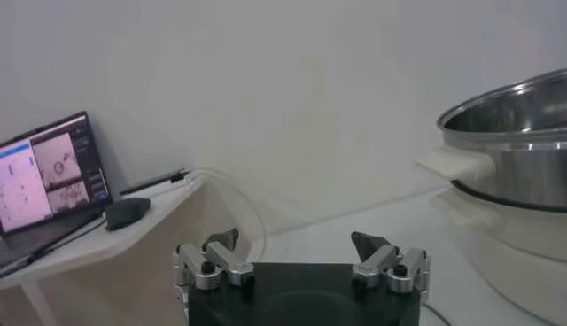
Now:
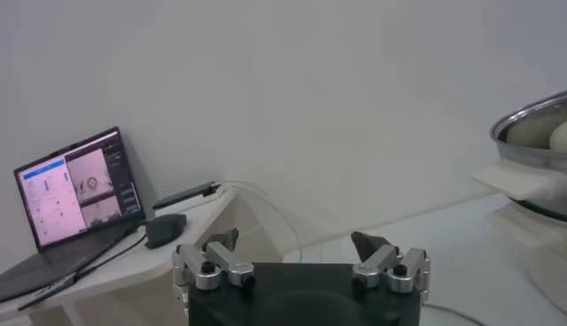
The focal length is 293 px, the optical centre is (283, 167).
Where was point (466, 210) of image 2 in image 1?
[427, 200]
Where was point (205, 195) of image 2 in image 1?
[173, 181]
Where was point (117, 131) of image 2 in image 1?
[85, 115]
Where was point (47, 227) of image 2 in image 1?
[11, 212]
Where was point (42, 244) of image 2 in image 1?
[5, 229]
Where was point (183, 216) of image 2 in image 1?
[147, 201]
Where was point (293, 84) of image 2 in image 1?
[263, 73]
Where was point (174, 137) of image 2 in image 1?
[144, 123]
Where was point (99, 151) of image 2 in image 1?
[66, 135]
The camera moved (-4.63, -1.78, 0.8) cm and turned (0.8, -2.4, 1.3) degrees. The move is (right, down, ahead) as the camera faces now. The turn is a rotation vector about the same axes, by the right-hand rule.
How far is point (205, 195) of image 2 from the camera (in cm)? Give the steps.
In image 1: (173, 181)
Lens distortion: small
With the camera's turn undone = (173, 181) rotated by (-0.8, 2.4, -1.3) degrees = (187, 187)
Shift in x = 187 - 205 = -18 px
Pixels from centre = 187 - 283 = -96 px
Depth = (focal length * move right - pixels from centre * move ahead) / shift = (293 * (-4.63) - (-96) * 0.8) / (-18) = (-1356.59 - (-76.8)) / (-18) = -1279.79 / (-18) = 71.1 cm
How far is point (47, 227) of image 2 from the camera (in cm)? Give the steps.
In image 1: (11, 212)
Lens distortion: small
With the camera's turn undone = (11, 212) rotated by (-0.8, 2.4, -1.3) degrees = (33, 220)
Shift in x = 33 - 47 = -14 px
Pixels from centre = 33 - 283 = -250 px
Depth = (focal length * move right - pixels from centre * move ahead) / shift = (293 * (-4.63) - (-250) * 0.8) / (-14) = (-1356.59 - (-200)) / (-14) = -1156.59 / (-14) = 82.6 cm
